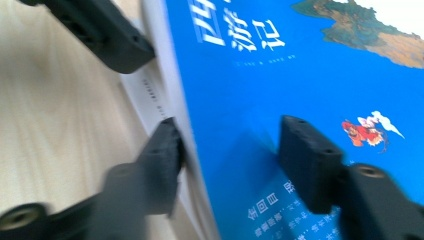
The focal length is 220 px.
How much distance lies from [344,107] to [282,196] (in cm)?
8.3

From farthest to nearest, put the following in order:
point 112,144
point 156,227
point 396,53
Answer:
point 396,53 → point 112,144 → point 156,227

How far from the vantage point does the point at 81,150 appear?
0.439 ft

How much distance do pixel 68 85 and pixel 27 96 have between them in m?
0.026

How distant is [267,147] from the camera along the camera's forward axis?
9.4cm

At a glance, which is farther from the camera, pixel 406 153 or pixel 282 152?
pixel 406 153

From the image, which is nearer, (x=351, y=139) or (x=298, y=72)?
(x=351, y=139)

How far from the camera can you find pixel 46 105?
147mm

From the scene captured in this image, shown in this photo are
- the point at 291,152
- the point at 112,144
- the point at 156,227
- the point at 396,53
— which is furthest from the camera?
the point at 396,53

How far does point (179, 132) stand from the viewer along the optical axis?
0.088m

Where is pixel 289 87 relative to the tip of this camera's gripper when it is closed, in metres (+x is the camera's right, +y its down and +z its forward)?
(0.037, -0.026, 0.016)

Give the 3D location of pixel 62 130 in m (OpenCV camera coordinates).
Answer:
(-0.096, 0.007, 0.139)

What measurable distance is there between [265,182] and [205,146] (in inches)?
1.15

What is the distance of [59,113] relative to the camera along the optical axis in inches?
5.73

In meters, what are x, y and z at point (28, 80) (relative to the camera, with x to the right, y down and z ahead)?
(-0.133, -0.028, 0.156)

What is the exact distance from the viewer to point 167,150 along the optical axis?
0.236 feet

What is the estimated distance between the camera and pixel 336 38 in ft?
0.580

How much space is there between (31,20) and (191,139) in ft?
0.679

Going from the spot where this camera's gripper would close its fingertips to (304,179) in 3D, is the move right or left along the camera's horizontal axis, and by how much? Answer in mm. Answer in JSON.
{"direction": "right", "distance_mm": 22}

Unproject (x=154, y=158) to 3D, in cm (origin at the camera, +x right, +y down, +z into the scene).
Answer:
(-1.8, 1.2, 6.8)

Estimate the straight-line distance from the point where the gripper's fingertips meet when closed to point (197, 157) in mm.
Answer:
31

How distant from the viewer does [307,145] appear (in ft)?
0.228

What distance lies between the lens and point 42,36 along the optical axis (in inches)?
7.18

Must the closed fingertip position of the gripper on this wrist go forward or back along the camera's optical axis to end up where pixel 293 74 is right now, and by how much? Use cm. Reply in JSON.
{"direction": "forward", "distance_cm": 2.9}

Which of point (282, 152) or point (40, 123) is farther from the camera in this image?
point (40, 123)

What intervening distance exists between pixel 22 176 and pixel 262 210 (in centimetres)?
13.1

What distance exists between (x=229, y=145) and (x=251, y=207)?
28 mm
